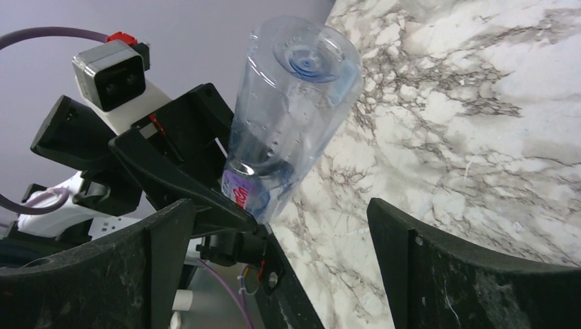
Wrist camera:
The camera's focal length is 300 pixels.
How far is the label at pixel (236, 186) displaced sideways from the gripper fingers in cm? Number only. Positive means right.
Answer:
-3.0
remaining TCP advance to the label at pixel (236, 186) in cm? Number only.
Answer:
3.4
